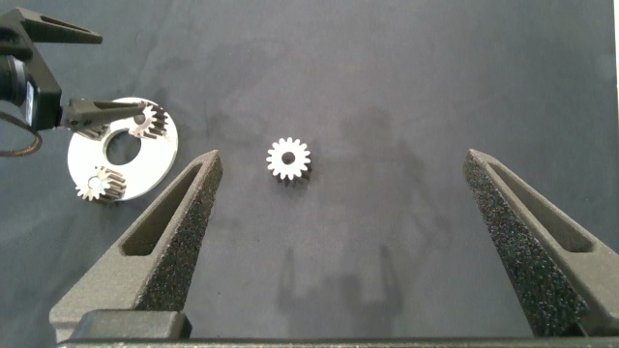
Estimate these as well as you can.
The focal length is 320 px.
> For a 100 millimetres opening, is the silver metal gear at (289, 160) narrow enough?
Yep.
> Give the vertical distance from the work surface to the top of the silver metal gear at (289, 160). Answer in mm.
~32 millimetres.
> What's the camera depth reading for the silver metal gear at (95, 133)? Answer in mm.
~390 millimetres.
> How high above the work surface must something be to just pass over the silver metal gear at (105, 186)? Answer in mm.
~32 millimetres.
